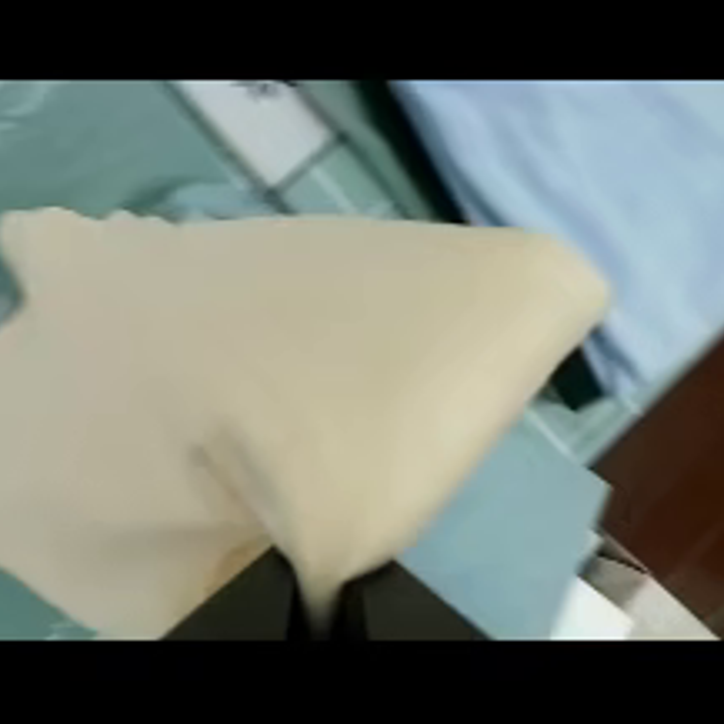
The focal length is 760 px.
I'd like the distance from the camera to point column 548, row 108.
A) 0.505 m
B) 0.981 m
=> A
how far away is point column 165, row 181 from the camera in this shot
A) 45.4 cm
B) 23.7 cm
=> A
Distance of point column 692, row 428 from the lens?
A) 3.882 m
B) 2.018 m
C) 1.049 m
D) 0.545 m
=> D
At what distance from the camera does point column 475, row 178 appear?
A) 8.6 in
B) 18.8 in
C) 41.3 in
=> B
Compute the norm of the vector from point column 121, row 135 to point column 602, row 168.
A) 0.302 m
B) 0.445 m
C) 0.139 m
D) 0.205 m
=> A
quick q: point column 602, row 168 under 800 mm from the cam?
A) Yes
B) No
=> A
